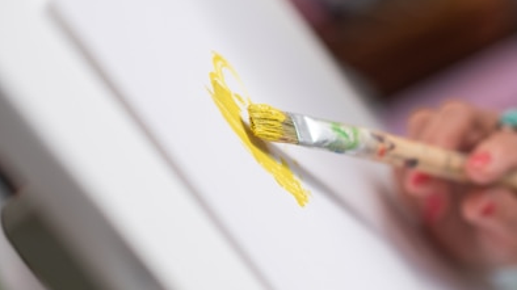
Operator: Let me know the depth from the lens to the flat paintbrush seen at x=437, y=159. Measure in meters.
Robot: 0.577 m
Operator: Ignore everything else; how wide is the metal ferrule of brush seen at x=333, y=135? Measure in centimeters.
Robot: 1.1 cm
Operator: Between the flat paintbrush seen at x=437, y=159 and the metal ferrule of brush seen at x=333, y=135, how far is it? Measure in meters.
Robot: 0.086 m
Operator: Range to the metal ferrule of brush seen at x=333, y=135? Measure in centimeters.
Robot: 50.4 cm
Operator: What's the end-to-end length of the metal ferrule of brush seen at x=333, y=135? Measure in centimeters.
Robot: 3.4 cm
